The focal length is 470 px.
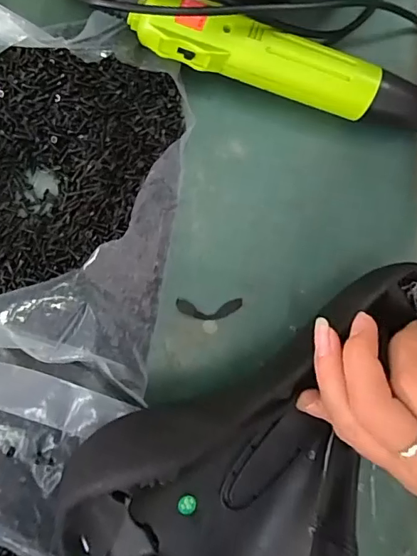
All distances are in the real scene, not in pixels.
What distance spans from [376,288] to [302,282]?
5.1 cm

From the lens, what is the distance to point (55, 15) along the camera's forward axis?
0.339 m

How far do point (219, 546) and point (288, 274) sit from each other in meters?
0.170

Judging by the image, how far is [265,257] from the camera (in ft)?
1.144

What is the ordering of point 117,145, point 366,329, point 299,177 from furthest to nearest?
point 299,177, point 117,145, point 366,329

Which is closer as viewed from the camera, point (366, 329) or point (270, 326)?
point (366, 329)

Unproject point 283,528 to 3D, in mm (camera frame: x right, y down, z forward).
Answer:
(40, 139, 305)

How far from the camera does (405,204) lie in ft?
1.201

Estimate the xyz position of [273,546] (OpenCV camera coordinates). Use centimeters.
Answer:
(3.4, 14.8, 30.5)

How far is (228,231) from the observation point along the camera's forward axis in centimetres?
34.4

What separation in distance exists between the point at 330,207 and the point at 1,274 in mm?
240

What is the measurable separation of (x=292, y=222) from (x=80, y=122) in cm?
16.9

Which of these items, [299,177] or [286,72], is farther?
[299,177]

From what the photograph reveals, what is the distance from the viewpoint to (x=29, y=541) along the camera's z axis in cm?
27.3

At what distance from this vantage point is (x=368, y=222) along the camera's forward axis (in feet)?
1.184

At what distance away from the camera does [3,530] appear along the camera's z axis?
26.9 cm

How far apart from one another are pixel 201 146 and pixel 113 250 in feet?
0.339

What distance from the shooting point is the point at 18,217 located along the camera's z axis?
0.320 metres

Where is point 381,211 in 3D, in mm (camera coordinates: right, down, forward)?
(125, -52, 362)

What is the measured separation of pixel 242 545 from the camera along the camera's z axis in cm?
30.2

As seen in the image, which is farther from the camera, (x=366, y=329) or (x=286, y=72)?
(x=286, y=72)

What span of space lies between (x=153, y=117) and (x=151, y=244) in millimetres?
93

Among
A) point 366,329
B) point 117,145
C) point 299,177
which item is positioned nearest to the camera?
point 366,329
